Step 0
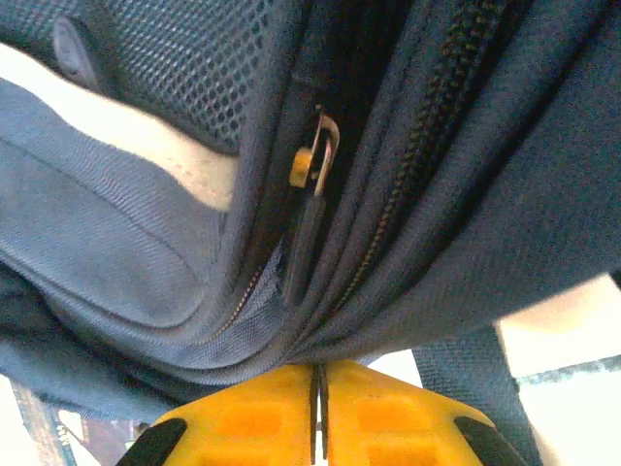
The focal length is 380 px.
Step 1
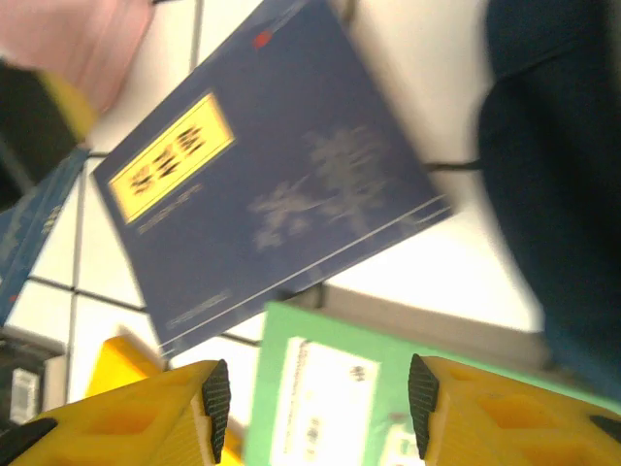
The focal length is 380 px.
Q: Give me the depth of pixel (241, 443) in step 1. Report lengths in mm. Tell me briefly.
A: 210 millimetres from the camera.
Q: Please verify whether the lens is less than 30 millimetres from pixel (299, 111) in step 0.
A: no
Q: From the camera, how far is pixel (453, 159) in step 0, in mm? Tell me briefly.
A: Roughly 63 millimetres from the viewpoint.
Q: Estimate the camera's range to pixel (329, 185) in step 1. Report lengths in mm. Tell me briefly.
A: Close to 185 millimetres.
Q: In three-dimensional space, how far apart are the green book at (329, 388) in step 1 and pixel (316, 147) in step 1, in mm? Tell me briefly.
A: Approximately 116 millimetres.
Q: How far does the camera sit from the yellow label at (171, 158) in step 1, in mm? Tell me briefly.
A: 226 millimetres, roughly.
